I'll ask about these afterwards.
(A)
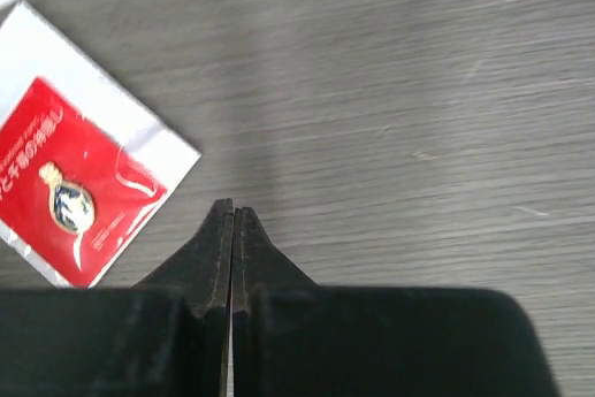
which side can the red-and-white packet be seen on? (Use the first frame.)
Left.

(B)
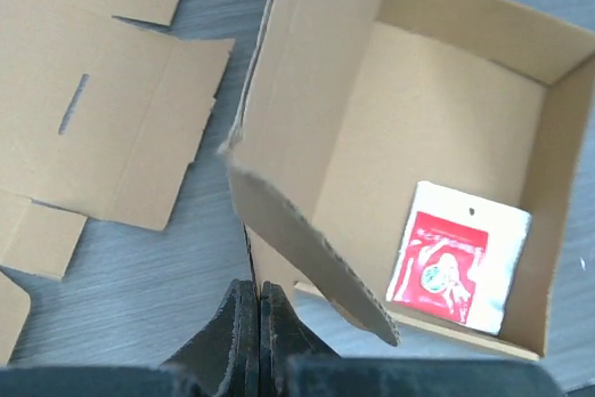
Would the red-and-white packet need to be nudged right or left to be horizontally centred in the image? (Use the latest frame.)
Left.

